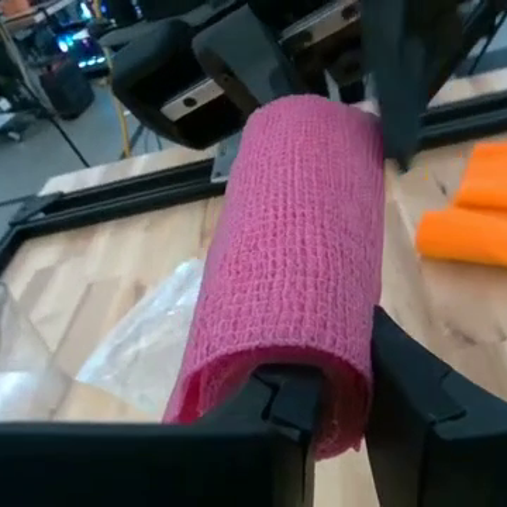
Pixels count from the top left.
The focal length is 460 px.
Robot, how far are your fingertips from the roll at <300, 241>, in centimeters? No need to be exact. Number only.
3
